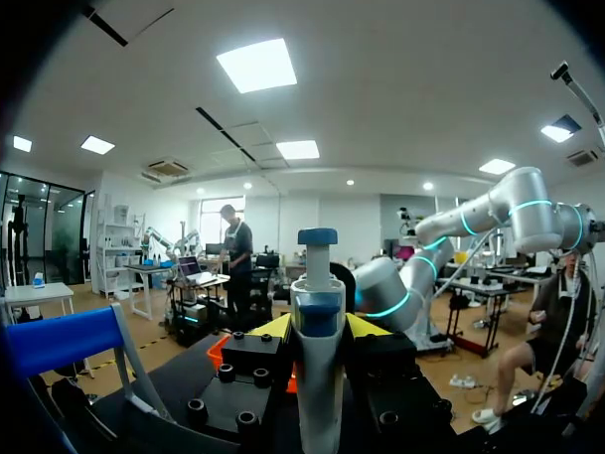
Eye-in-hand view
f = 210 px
**Question:** The surface at column 158, row 141 is less than 4 m from camera, true?
**Answer:** Yep

**Question:** Q: distance between the surface at column 357, row 70 and the surface at column 246, row 75 in metres?
**Answer:** 0.97 m

**Question:** Estimate how far from the lens the surface at column 246, row 75 is. Report lengths in metres.
**Answer:** 1.47 m

